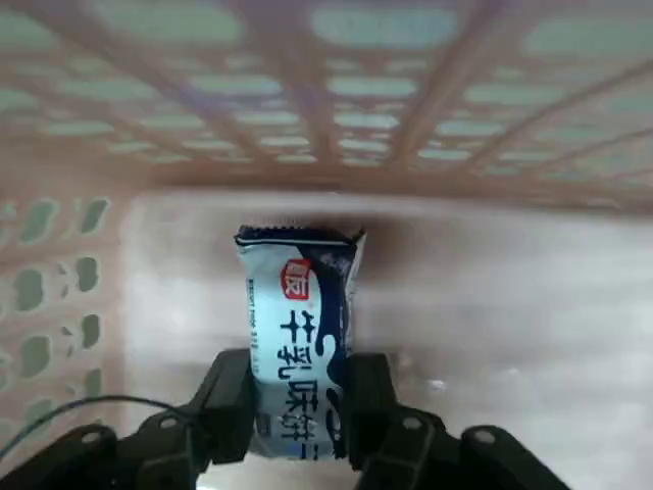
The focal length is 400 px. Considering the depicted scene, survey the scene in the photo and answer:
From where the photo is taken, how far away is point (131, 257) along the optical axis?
162mm

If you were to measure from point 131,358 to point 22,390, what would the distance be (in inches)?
1.81

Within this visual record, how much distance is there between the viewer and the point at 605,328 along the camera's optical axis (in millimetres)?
158

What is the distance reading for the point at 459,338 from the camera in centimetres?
16.2

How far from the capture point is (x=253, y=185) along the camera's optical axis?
0.512 ft

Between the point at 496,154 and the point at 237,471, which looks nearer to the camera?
the point at 496,154

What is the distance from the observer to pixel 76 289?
0.141 m

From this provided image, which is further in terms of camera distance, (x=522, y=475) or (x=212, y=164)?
(x=212, y=164)

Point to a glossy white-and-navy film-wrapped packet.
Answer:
[298, 342]

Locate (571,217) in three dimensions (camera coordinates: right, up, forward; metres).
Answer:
(0.093, 0.012, 0.151)

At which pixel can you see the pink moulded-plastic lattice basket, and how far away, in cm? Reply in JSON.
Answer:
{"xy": [306, 133], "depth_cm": 9.2}

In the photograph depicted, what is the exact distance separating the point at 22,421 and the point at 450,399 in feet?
0.508

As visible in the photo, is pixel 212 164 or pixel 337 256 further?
pixel 212 164

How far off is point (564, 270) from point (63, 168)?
0.179 m

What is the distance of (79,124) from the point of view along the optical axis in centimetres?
8.7

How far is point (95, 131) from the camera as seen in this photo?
0.094m

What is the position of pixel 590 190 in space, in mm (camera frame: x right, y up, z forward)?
(92, 21, 138)

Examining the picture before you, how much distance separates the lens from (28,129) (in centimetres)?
9.0

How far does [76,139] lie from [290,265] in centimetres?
6.6
